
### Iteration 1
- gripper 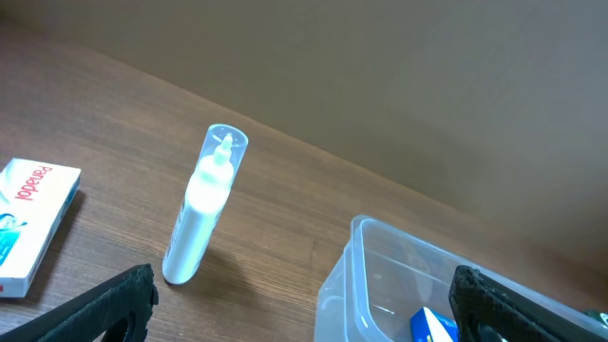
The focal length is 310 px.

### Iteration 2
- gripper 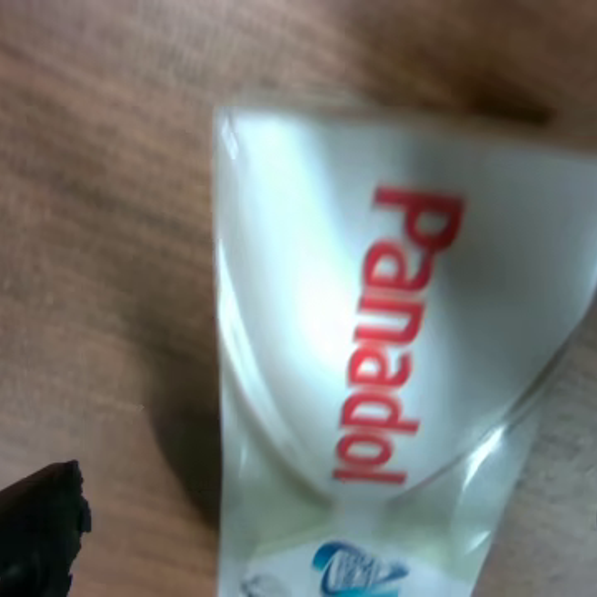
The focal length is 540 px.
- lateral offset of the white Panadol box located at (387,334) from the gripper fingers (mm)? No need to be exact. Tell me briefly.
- Approximately 6 mm to the right.
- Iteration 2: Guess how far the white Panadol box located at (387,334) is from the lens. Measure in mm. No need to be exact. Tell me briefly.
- 72 mm, roughly.
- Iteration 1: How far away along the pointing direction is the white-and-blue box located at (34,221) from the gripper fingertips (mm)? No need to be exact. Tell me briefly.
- Close to 112 mm.
